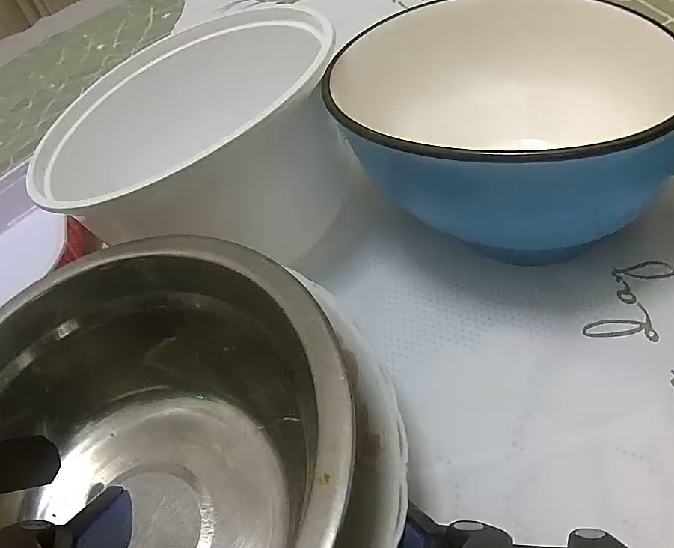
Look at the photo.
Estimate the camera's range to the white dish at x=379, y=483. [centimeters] 10.1cm.
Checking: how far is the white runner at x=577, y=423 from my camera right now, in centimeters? 15.4cm.
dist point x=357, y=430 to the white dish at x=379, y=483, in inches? 0.4in.
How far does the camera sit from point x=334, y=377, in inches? 4.4in.
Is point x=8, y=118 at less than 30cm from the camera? No.
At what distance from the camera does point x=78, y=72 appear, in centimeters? 59.8cm.
